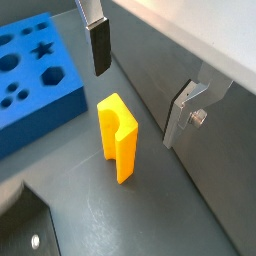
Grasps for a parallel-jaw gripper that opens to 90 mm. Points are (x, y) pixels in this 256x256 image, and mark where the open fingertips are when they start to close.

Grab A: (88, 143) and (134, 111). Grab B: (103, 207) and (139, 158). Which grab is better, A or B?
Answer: A

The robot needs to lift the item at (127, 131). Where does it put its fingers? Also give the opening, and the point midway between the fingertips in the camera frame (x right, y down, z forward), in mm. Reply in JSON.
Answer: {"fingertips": [[91, 145], [134, 113]], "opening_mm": 69, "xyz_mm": [-14, 1, 210]}

